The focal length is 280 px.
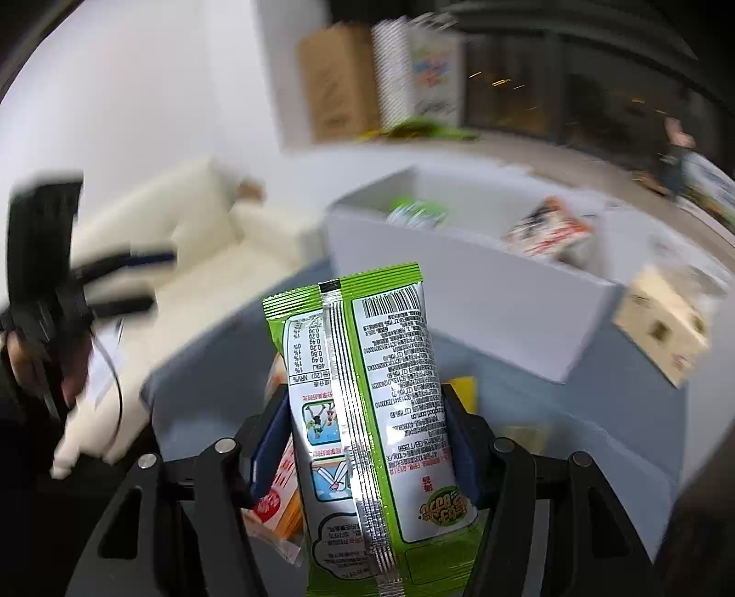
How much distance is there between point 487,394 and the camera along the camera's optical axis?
22.9 centimetres

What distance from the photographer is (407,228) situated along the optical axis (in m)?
0.234

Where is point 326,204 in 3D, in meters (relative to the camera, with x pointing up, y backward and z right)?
(0.343, -0.807, -0.107)

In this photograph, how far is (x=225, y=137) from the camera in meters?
1.037

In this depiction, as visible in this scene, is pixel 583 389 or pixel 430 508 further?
pixel 583 389

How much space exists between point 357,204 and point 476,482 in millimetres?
329

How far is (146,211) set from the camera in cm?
86.5

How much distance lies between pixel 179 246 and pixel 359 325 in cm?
126.9

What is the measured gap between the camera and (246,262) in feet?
3.334

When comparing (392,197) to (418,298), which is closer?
(418,298)

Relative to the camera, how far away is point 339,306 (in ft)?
0.361

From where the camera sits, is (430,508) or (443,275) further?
(443,275)

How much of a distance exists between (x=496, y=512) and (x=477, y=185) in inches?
15.81

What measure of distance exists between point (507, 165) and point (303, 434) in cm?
48.0

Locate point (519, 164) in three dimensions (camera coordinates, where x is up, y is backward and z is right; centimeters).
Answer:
(25.9, -37.1, 26.5)

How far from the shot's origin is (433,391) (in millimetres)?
95

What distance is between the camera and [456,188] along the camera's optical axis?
37.2 cm

